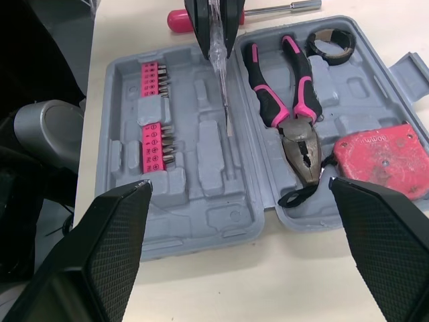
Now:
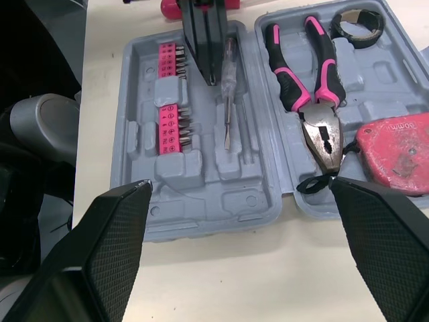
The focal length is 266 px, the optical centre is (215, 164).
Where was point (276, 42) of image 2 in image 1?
[255, 60]
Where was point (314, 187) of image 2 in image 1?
[295, 201]
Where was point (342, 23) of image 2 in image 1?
[316, 41]
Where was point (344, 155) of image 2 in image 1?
[322, 169]
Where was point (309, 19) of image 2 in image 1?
[285, 38]
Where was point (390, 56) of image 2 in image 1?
[362, 72]
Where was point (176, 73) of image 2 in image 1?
[159, 92]
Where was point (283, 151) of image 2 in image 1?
[264, 166]
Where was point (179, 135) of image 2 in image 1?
[162, 153]
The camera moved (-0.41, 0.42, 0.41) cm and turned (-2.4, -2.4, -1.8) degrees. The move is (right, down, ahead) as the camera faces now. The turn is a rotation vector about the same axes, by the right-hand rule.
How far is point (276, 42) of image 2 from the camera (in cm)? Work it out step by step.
Same point in image 1: (255, 60)
Lens distortion: small
Without the rotation = (255, 60) rotated by (2.4, 2.4, 1.8) degrees = (271, 48)
Shift in y = 48 - 42 = 6 px, too small to triangulate
Estimated depth ≈ 23.3 cm
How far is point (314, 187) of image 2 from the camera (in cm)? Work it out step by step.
Same point in image 1: (295, 201)
Lens distortion: small
Without the rotation = (295, 201) rotated by (2.4, 2.4, 1.8) degrees = (306, 193)
Shift in x = 306 - 314 = -8 px, too small to triangulate
Estimated depth ≈ 17.6 cm
